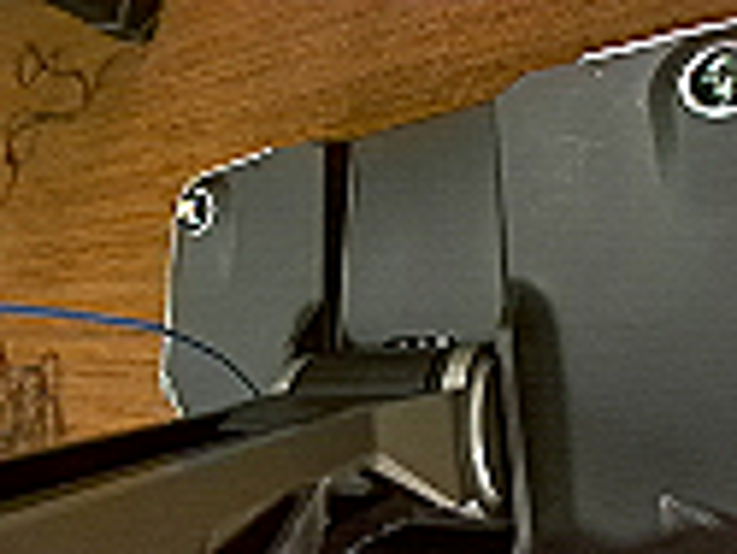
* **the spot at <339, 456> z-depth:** 0.251 m
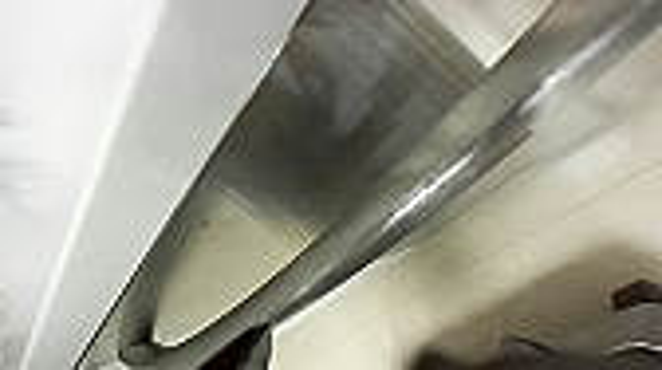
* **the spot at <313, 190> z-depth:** 0.286 m
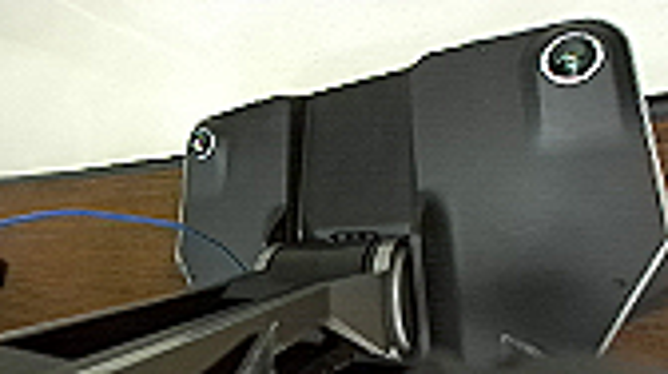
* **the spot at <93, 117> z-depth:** 1.163 m
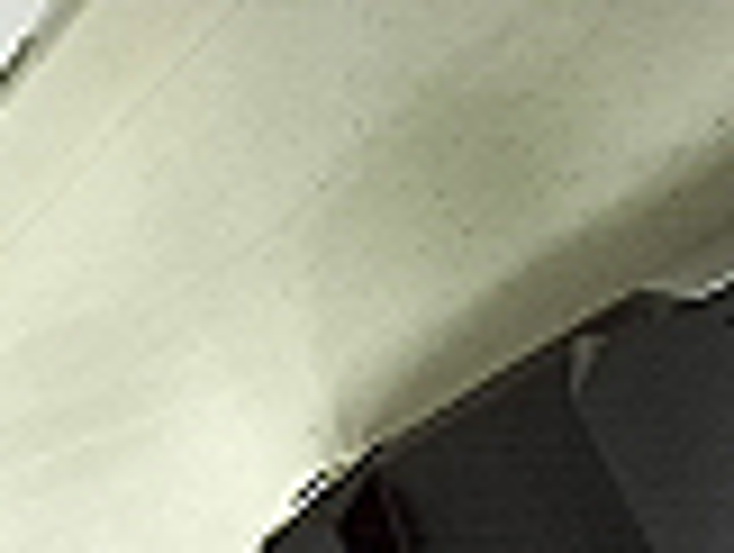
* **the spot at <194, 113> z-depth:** 0.902 m
